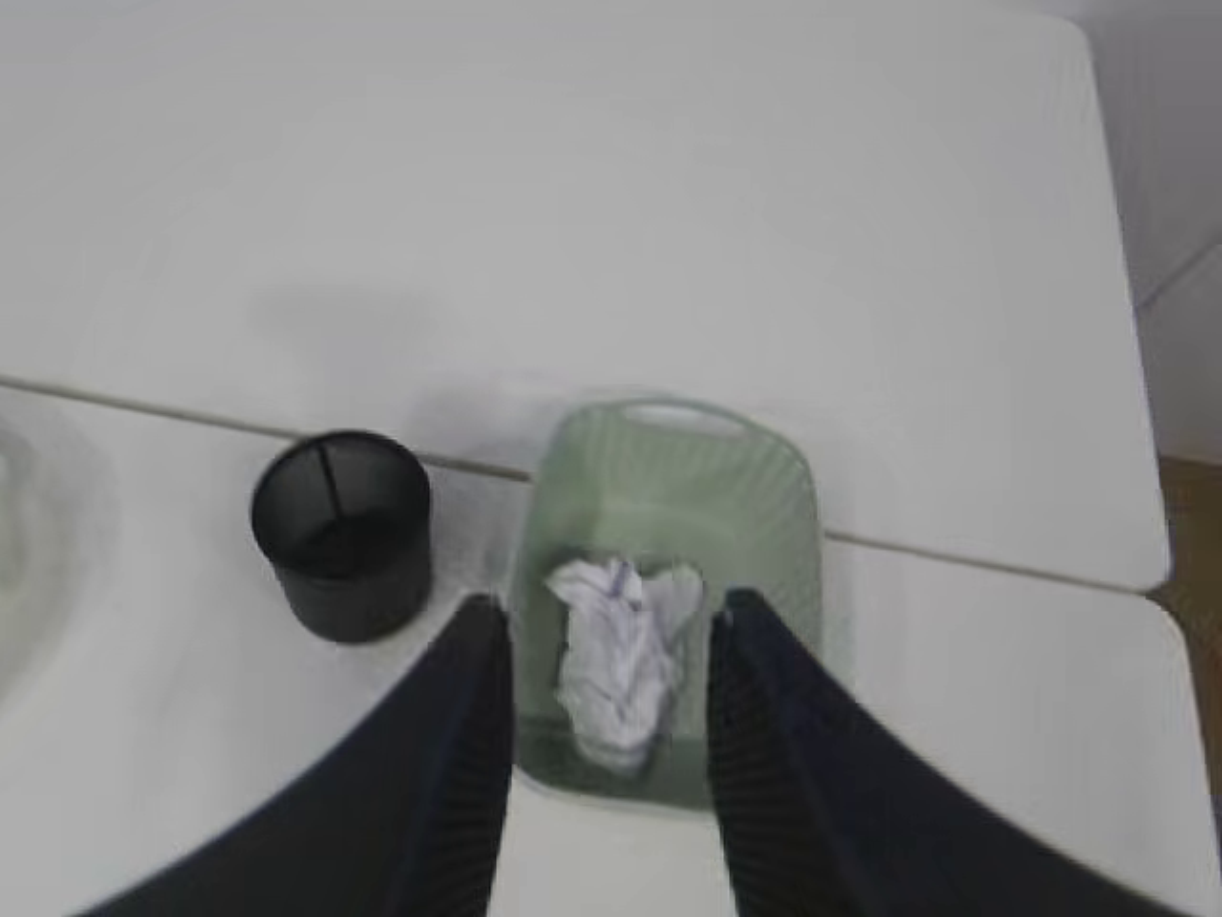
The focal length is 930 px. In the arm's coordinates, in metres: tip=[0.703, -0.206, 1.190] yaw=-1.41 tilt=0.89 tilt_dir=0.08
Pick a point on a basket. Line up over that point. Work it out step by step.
Basket: at (655, 482)
Where the gripper would land: (513, 826)
Gap right in the image: about 0.079 m
Gap up in the image: about 0.188 m
Image right, in the arm's axes = (cos(yaw), sin(yaw)) = (cos(-1.41), sin(-1.41)) = (0.160, -0.987)
Image up, in the arm's axes = (-sin(yaw), cos(yaw)) = (0.987, 0.160)
Move = gap right * image right + gap up * image up = 0.079 * (0.160, -0.987) + 0.188 * (0.987, 0.160) = (0.198, -0.048) m
Goal = tip + move = (0.703, -0.206) + (0.198, -0.048) = (0.901, -0.254) m
Distance to move = sqrt(0.198^2 + (-0.048)^2) = 0.204 m
Lined up before the move (within 0.02 m)? 0.204 >= 0.02, so no
